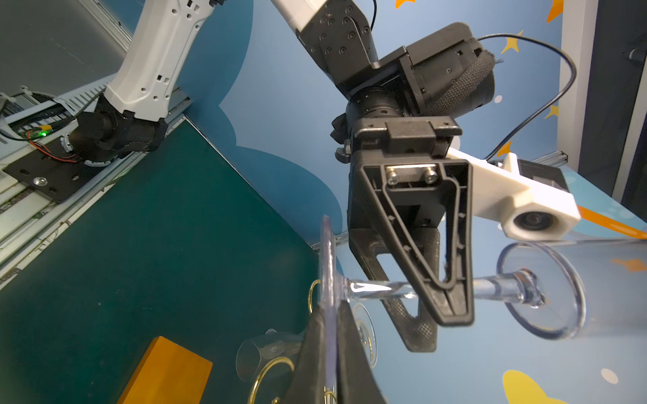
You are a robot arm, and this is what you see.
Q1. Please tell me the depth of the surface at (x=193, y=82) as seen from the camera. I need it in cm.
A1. 64.2 cm

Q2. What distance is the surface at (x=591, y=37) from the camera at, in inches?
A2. 19.9 in

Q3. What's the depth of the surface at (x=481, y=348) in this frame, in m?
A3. 0.557 m

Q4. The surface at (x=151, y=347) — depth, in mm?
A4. 367 mm

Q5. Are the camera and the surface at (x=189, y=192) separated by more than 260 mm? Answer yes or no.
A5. Yes

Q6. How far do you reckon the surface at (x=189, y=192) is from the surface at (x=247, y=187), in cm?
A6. 21.7 cm

